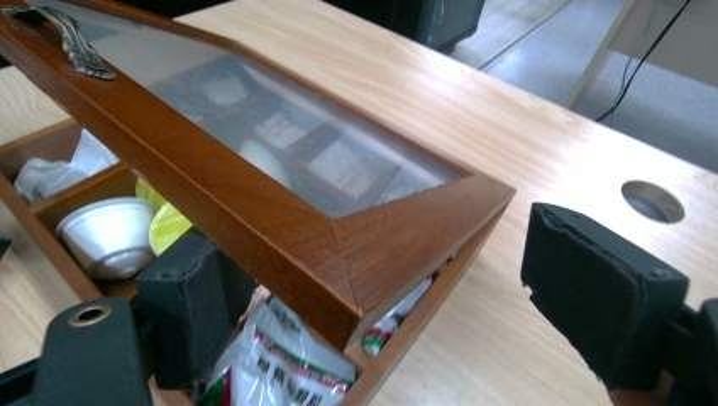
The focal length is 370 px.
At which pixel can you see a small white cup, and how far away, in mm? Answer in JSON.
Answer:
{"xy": [105, 232], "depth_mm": 204}

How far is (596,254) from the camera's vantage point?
69 millimetres

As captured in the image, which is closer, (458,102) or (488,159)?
(488,159)

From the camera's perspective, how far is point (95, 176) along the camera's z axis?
0.22 metres

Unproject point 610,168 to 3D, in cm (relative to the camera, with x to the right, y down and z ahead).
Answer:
(23.4, -3.2, 34.0)

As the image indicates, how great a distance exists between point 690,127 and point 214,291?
7.516 ft

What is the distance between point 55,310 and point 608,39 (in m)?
1.68

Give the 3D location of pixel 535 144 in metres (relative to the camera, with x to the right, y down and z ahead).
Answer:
(0.172, -0.056, 0.355)

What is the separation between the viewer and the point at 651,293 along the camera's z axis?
2.37 inches

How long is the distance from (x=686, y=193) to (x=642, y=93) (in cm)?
201.4

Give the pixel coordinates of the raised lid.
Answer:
(254, 170)

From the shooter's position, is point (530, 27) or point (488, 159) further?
point (530, 27)

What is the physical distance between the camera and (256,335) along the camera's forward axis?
0.17 meters

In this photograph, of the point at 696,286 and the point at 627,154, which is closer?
the point at 696,286

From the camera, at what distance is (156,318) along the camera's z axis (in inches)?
2.53

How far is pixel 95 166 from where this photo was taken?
239 millimetres

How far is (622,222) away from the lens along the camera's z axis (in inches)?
11.67

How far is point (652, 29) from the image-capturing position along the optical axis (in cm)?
122.8

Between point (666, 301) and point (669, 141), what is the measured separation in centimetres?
206.8
